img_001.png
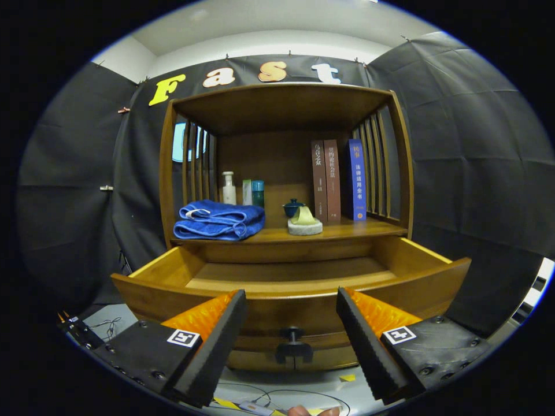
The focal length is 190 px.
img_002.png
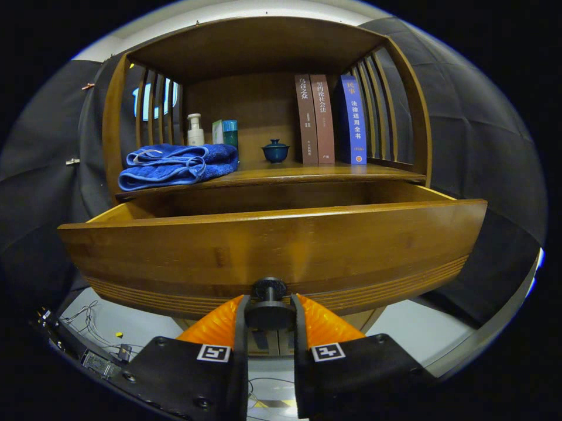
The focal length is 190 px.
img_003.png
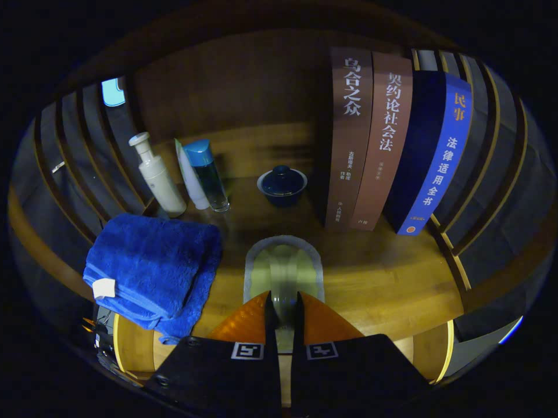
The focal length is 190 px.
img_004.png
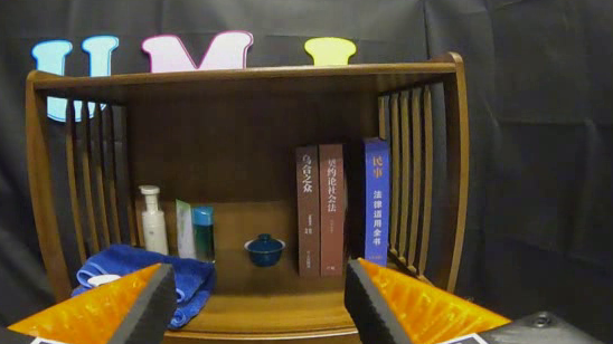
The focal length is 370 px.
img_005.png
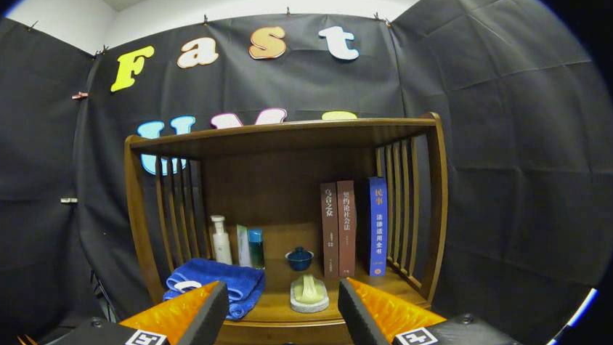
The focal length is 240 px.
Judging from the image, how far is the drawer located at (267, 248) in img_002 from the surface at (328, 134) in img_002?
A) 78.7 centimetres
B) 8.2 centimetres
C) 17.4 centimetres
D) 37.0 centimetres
D) 37.0 centimetres
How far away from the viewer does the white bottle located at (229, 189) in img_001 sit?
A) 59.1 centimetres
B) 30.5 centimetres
A) 59.1 centimetres
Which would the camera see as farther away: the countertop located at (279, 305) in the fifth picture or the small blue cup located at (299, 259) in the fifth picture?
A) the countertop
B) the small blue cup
B) the small blue cup
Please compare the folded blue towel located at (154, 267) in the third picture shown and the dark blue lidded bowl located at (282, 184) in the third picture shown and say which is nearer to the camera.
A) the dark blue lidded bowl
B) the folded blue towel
B) the folded blue towel
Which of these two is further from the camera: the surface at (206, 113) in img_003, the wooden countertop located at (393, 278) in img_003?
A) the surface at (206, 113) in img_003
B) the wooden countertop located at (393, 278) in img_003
A) the surface at (206, 113) in img_003
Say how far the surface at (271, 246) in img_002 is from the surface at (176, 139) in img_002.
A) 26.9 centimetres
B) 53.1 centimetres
B) 53.1 centimetres
